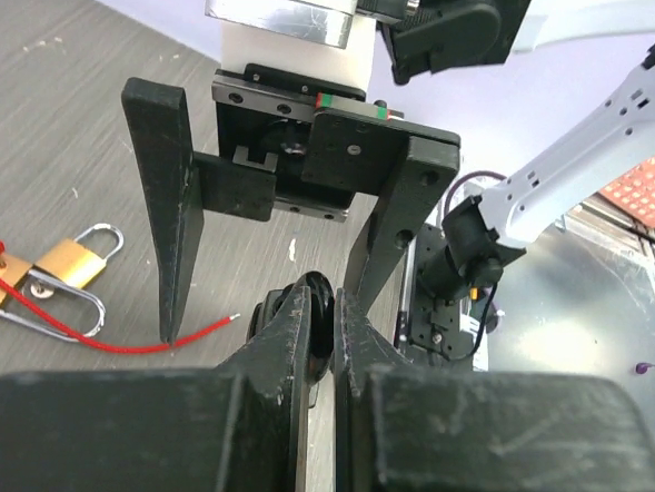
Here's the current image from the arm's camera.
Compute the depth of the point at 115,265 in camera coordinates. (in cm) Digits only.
44.1
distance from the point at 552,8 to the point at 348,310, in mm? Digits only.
213
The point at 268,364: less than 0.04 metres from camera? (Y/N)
N
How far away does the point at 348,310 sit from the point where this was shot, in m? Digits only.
0.118
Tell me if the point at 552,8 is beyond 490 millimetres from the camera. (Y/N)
N
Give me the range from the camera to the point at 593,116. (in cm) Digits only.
38.6
